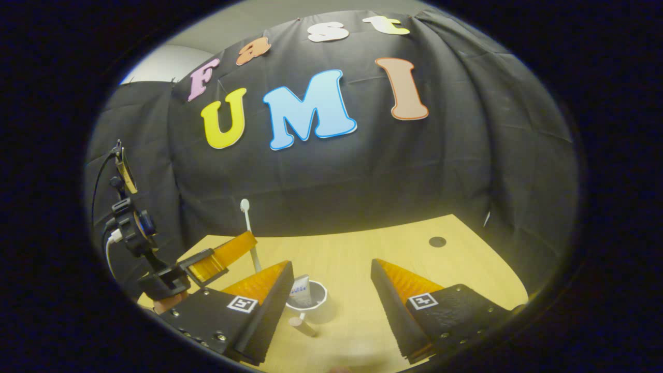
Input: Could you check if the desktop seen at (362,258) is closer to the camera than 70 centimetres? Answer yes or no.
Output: yes
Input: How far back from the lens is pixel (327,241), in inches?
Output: 21.2 inches
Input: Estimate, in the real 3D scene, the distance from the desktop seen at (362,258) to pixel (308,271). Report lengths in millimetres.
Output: 147 millimetres
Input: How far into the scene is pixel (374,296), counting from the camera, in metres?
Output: 0.289 metres
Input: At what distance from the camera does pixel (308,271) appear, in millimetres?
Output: 406 millimetres
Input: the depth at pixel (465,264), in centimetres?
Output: 28.4 centimetres
